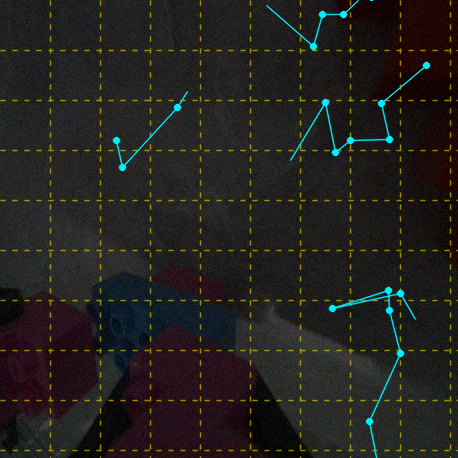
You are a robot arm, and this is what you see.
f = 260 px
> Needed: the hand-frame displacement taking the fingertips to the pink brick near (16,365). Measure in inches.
2.3 inches to the left, 0.6 inches up and 0.3 inches back
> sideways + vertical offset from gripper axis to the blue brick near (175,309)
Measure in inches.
0.3 inches to the left and 0.7 inches up
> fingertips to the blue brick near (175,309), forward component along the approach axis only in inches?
0.5 inches
